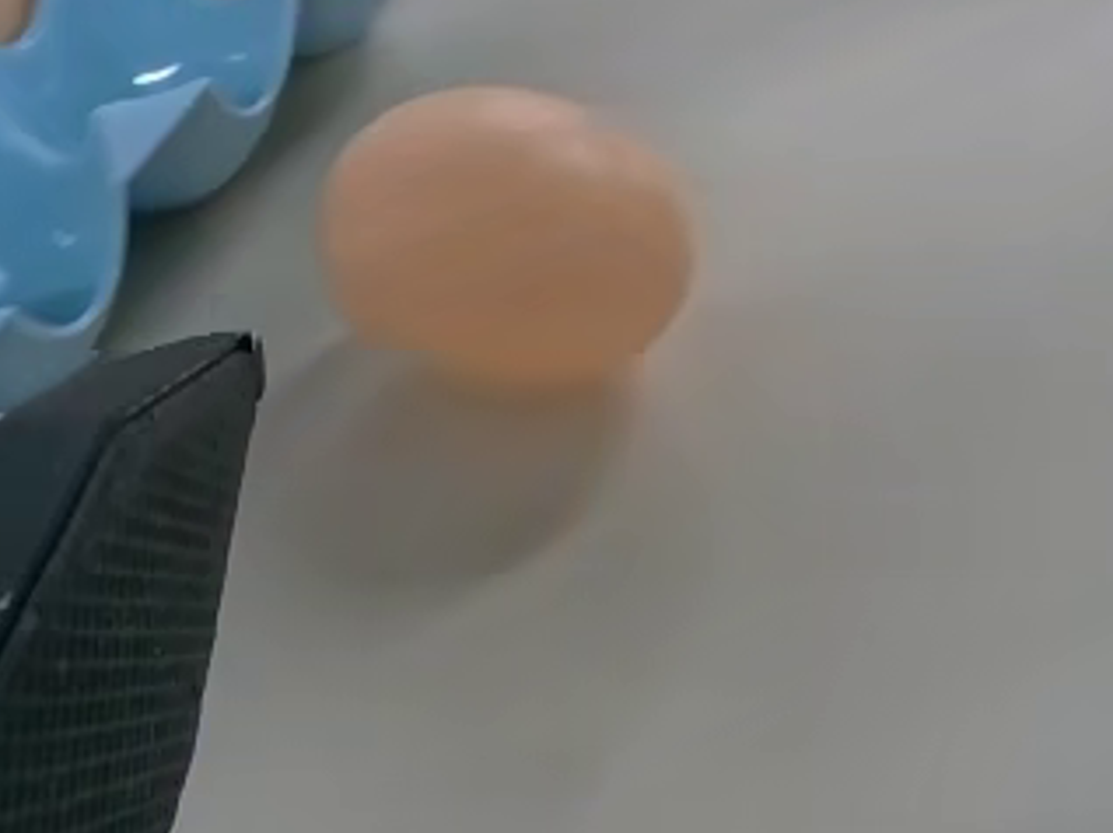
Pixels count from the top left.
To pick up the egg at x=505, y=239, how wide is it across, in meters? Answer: 0.045 meters
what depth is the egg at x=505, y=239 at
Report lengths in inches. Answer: 6.5 inches
